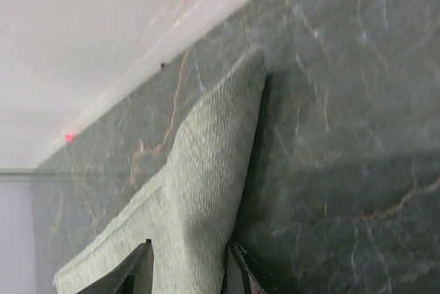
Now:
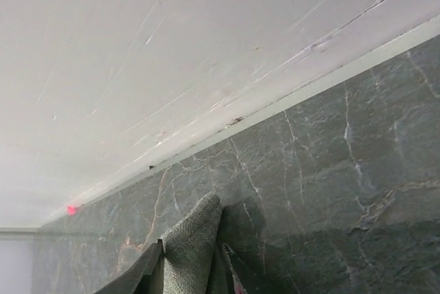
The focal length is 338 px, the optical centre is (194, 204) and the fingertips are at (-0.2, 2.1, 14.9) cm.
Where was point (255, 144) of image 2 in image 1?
out of view
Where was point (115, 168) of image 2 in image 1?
[123, 69]
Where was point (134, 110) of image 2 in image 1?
out of view
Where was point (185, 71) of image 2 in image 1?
out of view
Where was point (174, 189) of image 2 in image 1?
[198, 70]
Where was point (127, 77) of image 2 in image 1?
out of view
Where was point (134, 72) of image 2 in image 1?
out of view
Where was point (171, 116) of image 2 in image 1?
out of view
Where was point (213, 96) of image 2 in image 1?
out of view
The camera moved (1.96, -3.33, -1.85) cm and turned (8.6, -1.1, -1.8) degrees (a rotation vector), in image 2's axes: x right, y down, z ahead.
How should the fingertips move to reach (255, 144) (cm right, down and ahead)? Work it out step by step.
In image 1: out of view, so can't triangulate
Depth by eye: about 14.2 cm
Right of the camera = (x - centre x) * depth / focal length = (255 - 194) * 14.2 / 338 = 2.6 cm
Down from the camera = (y - centre y) * depth / focal length = (144 - 204) * 14.2 / 338 = -2.5 cm
From the fingertips = (right, down, depth) - fingertips = (2.6, -2.5, 14.2) - (-0.2, 2.1, 14.9) = (2.8, -4.6, -0.7) cm
Between the fingers? no
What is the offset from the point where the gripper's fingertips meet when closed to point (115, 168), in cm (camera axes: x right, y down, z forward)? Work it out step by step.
In image 1: (123, 69)
Lens distortion: small
Without the rotation = (123, 69) rotated by (-8.6, 1.1, 1.8) degrees = (136, 123)
Shift in y = 123 - 168 = -45 px
Pixels from centre = 123 - 204 = -81 px
Depth = (focal length * move down - pixels from centre * move ahead) / shift = (338 * (-3.33) - (-81) * (-1.85)) / (-45) = (-1125.54 - 149.85) / (-45) = -1275.39 / (-45) = 28.3 cm
Right of the camera = (x - centre x) * depth / focal length = (115 - 194) * 28.3 / 338 = -6.6 cm
Down from the camera = (y - centre y) * depth / focal length = (168 - 204) * 28.3 / 338 = -3.0 cm
From the fingertips = (right, down, depth) - fingertips = (-6.6, -3.0, 28.3) - (-0.2, 2.1, 14.9) = (-6.4, -5.1, 13.4) cm
Between the fingers? no
